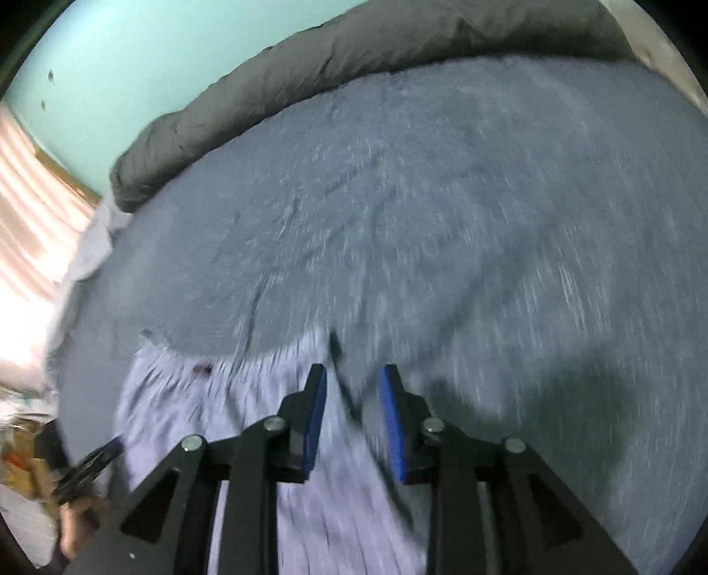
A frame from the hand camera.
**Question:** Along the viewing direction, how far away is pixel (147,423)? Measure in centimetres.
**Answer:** 23.7

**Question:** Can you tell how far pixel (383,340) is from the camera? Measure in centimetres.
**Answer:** 17.6

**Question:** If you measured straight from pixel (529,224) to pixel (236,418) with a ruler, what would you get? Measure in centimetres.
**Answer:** 26.6

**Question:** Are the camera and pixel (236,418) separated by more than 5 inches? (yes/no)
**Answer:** Yes.

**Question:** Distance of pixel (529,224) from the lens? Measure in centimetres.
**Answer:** 16.7

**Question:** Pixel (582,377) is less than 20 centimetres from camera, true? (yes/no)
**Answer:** Yes.

